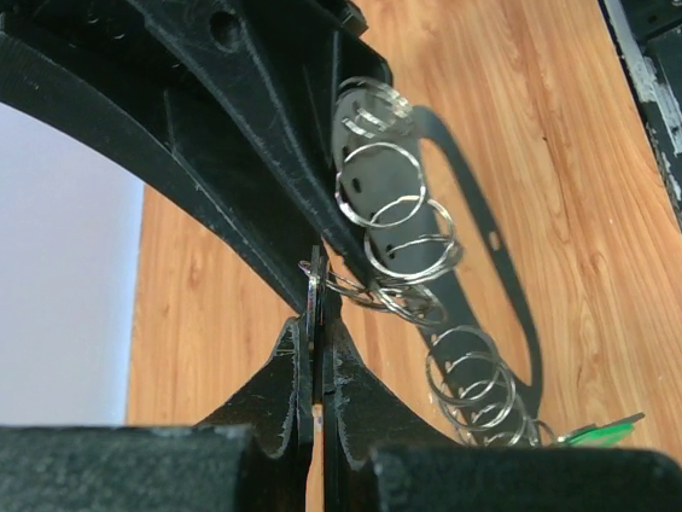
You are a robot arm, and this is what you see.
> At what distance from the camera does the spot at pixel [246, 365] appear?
roughly 60.6 cm
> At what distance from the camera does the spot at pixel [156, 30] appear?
roughly 12.4 cm
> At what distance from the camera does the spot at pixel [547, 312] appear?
roughly 40.9 cm
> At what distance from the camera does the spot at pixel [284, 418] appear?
roughly 7.9 cm
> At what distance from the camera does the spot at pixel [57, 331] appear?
roughly 72.1 cm
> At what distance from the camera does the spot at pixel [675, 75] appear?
roughly 40.1 cm
